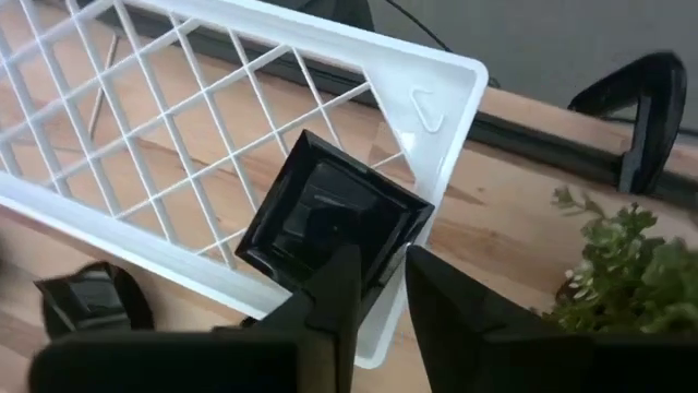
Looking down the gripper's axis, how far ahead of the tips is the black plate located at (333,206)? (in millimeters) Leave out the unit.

48

